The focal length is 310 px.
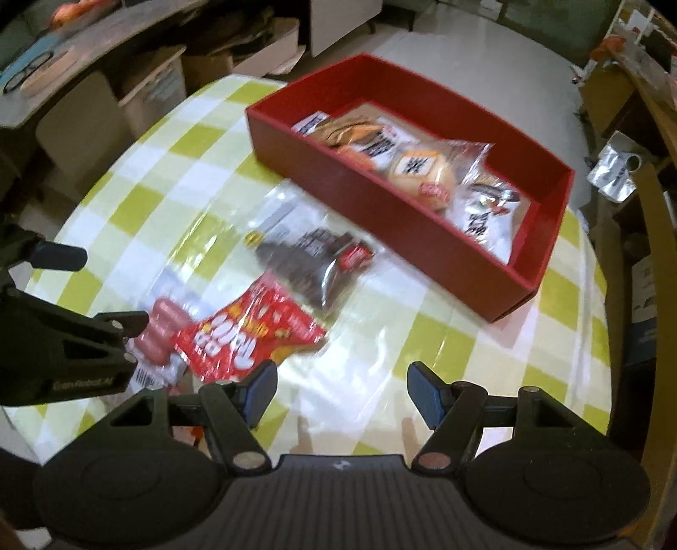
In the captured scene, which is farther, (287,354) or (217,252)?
(217,252)

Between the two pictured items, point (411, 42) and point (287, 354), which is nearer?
point (287, 354)

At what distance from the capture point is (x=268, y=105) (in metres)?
0.253

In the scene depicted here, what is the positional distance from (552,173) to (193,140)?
1.344 feet

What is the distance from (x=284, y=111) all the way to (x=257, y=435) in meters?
0.294

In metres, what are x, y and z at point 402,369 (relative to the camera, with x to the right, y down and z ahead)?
(0.046, 0.057, 0.230)

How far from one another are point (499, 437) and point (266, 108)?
0.347 m

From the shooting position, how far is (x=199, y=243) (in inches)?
10.32

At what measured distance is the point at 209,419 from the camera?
7.0 centimetres

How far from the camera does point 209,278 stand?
25.1 centimetres

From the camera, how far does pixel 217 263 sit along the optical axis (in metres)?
0.256

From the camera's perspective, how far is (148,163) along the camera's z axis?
0.301m

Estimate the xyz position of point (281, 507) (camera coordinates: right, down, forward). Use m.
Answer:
(-0.010, 0.036, 0.043)

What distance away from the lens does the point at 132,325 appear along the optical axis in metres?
0.143

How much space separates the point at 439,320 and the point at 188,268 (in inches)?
8.58

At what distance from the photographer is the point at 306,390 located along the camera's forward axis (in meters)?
0.222

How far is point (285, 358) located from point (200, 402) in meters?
0.149

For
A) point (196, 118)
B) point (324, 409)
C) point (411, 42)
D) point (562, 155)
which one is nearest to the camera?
point (324, 409)

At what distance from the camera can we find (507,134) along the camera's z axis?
269 mm

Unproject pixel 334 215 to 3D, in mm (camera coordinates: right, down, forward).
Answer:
(-6, -69, 278)

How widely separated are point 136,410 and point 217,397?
0.024 meters

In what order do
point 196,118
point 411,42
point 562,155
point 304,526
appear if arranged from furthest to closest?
point 411,42 > point 562,155 > point 196,118 > point 304,526
